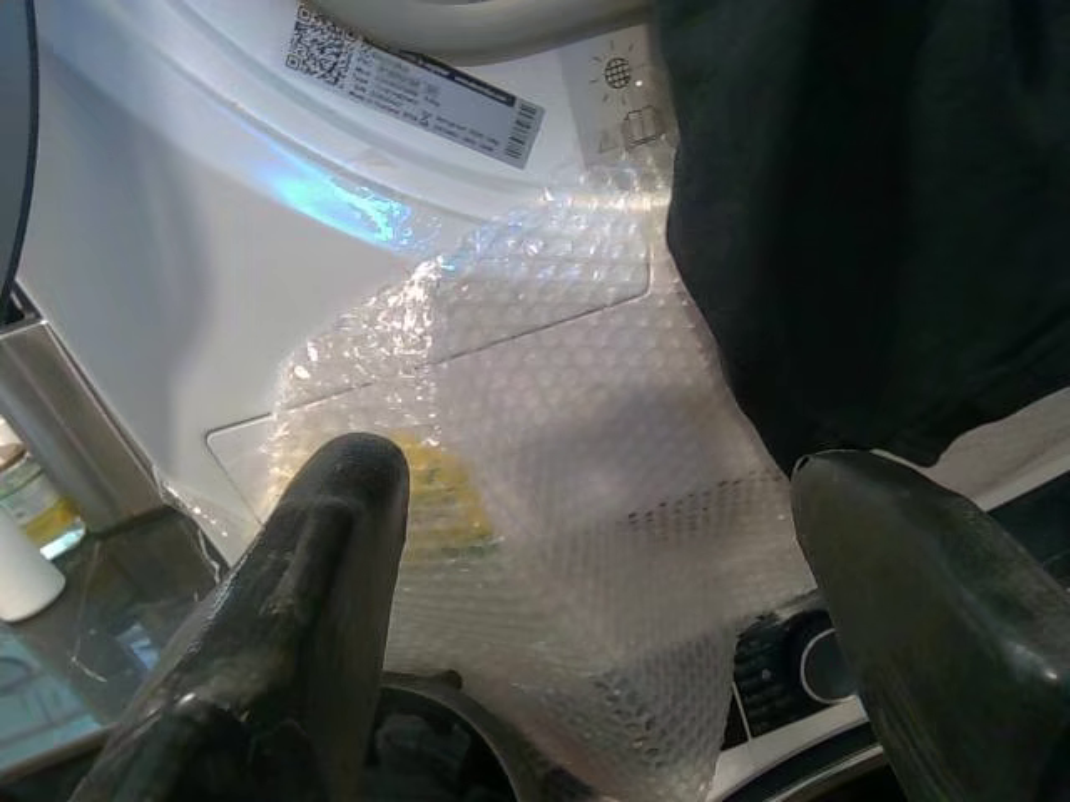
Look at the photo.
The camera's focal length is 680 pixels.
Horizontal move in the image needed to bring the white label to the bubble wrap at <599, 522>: right.
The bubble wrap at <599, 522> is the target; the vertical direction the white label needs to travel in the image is down.
